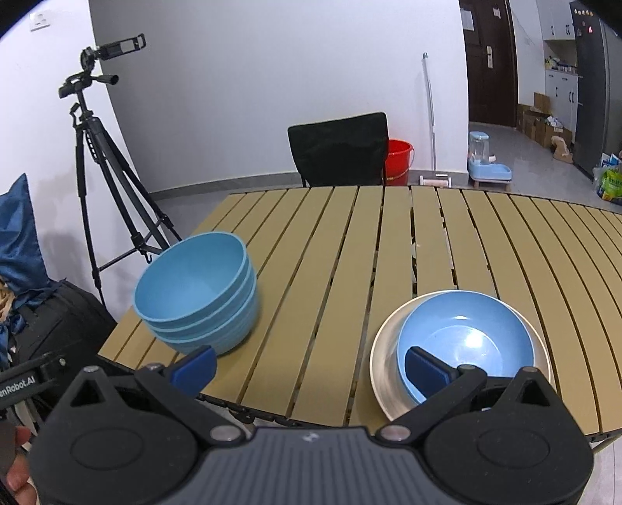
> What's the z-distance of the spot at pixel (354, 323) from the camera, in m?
0.352
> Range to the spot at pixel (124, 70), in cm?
156.3
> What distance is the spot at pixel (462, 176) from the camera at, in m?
1.579
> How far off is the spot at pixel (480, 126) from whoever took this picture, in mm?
2830
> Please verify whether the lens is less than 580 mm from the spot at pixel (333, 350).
yes
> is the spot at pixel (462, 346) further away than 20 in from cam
no
